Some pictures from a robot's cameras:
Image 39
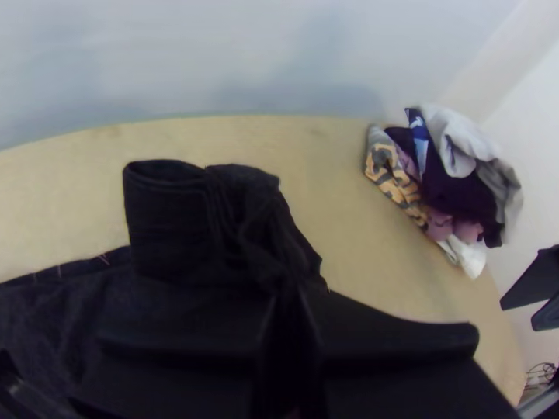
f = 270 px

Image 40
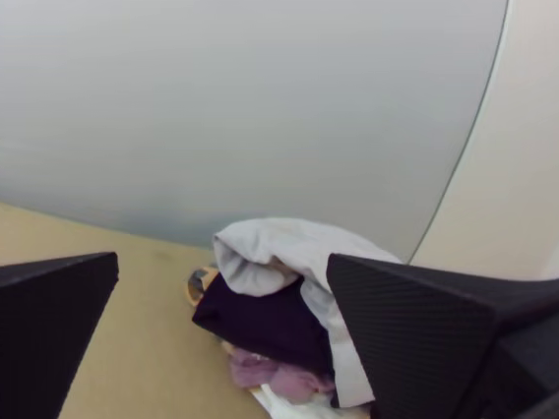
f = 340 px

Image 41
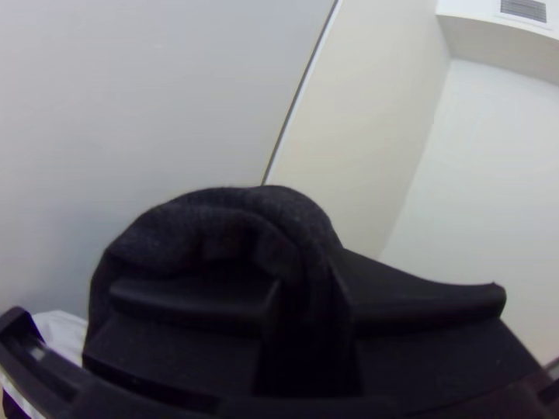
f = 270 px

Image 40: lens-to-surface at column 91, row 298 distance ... 8.2 centimeters
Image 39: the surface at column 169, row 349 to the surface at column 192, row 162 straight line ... 27.7 centimeters
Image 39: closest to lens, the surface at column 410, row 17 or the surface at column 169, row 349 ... the surface at column 169, row 349
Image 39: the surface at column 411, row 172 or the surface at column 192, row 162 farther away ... the surface at column 411, row 172
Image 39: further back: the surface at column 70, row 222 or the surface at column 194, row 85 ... the surface at column 194, row 85
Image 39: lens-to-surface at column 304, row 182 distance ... 34.6 centimeters
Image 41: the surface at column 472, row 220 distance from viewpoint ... 101.7 centimeters
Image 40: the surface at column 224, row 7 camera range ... 43.5 centimeters
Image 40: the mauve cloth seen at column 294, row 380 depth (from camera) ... 31.7 centimeters
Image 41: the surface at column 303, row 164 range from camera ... 66.1 centimeters
